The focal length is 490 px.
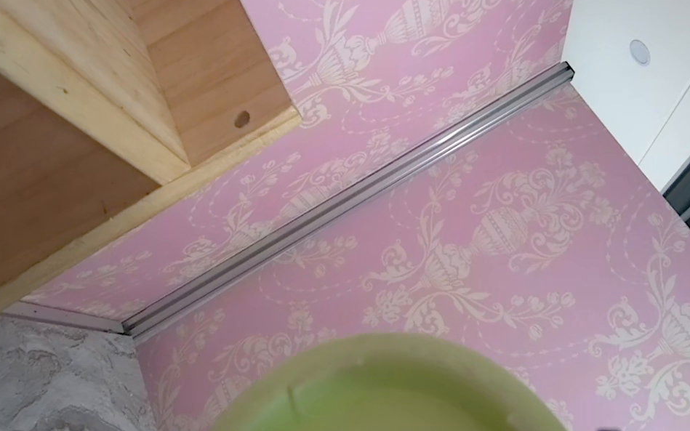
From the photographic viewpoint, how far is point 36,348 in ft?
2.358

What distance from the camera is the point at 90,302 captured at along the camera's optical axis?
85.5 cm

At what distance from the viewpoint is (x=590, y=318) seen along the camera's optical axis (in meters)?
0.793

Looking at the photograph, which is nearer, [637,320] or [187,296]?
[637,320]

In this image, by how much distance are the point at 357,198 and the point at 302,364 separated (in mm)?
842

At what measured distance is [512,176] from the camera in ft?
2.942

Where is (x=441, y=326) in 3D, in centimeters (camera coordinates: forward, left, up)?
(85.3, -17.1, -17.8)

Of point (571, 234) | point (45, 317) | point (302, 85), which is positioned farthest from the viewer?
point (571, 234)

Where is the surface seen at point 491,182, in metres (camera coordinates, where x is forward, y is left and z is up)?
(0.903, -0.280, 0.060)

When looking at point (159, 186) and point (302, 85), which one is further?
point (302, 85)

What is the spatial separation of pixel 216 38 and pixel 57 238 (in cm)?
10.8

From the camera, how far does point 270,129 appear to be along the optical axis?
0.218 metres

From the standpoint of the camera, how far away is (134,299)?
35.88 inches

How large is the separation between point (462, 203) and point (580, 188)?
0.707ft

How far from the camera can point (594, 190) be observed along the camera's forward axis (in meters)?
0.851

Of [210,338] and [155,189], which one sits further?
[210,338]

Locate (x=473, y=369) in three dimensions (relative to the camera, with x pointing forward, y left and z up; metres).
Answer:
(0.095, -0.025, -0.028)

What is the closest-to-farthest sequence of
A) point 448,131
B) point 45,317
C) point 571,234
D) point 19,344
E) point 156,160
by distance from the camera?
1. point 156,160
2. point 19,344
3. point 45,317
4. point 571,234
5. point 448,131

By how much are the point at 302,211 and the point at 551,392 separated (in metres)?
0.515

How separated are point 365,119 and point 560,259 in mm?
410

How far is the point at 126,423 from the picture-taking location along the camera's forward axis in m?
0.807

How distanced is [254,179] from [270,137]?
1.850 ft

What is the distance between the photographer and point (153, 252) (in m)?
0.818
